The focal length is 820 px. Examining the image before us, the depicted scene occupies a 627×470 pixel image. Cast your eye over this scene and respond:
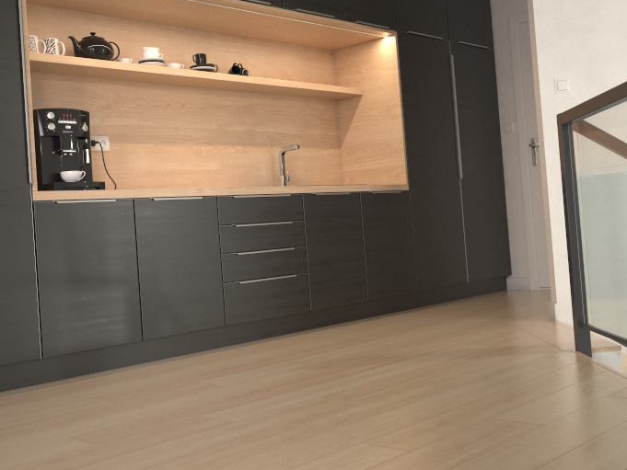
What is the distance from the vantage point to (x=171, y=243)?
4.17 meters

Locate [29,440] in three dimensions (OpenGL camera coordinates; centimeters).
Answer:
(-88, -64, -266)

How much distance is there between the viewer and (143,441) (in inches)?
98.8

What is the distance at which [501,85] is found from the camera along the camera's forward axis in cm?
631

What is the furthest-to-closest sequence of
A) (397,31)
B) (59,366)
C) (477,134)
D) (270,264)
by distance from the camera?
(477,134) > (397,31) > (270,264) > (59,366)

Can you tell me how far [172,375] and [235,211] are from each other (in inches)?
44.0

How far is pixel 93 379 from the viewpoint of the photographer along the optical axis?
12.2 feet

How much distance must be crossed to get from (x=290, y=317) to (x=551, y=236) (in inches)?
61.0

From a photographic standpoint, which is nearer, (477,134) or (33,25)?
(33,25)

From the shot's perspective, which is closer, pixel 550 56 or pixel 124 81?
pixel 550 56

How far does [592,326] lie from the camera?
322 cm

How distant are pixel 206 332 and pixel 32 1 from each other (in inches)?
76.4

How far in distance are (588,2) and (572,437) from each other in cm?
295

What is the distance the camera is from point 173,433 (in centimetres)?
257

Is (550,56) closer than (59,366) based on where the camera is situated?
No

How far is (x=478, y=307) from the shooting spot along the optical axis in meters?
5.29

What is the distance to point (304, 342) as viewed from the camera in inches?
171

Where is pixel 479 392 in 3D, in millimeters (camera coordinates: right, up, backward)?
(561, -533, -2754)

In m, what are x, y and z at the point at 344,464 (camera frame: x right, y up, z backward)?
(0.08, -0.57, -2.06)

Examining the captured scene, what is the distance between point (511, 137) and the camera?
247 inches

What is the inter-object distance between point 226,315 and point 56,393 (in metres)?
1.12

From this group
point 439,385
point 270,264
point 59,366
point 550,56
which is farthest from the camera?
point 270,264

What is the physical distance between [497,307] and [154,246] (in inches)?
90.1
